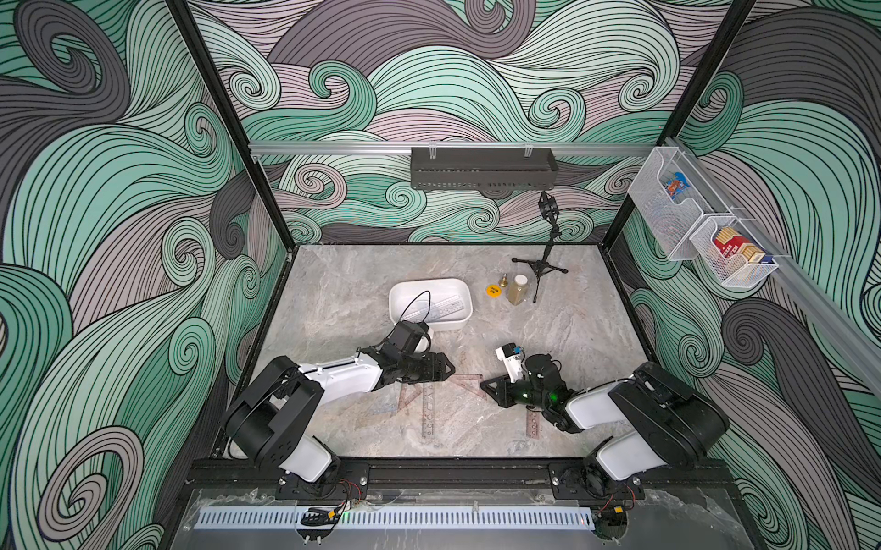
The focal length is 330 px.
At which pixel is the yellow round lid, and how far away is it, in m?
(492, 290), 1.099 m
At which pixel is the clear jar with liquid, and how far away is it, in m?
(517, 291), 1.007 m
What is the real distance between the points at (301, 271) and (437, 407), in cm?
65.3
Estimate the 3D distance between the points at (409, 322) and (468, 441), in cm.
32.8
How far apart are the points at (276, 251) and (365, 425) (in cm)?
69.9
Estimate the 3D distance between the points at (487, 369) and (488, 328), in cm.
13.4
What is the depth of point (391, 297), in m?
1.02
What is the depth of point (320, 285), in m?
1.12
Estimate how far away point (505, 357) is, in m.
0.83
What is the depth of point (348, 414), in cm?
84.9
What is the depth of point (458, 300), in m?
1.07
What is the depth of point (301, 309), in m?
1.05
